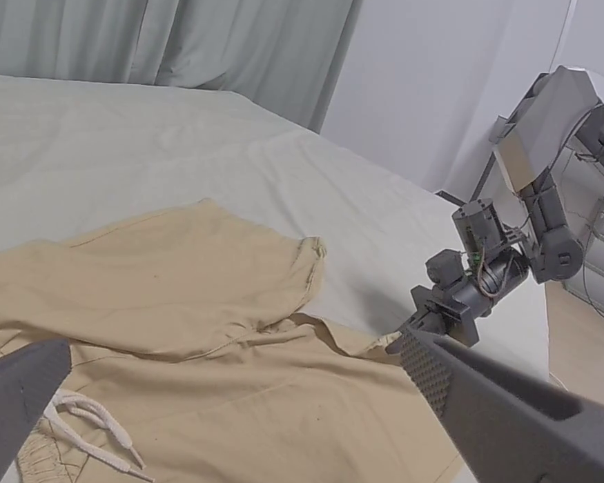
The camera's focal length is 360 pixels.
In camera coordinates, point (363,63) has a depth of 2070 mm.
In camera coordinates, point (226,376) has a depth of 306 mm.
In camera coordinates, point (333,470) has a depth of 292 mm.
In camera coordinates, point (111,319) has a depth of 269 mm.
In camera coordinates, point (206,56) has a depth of 1354 mm.
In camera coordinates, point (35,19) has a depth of 761 mm.
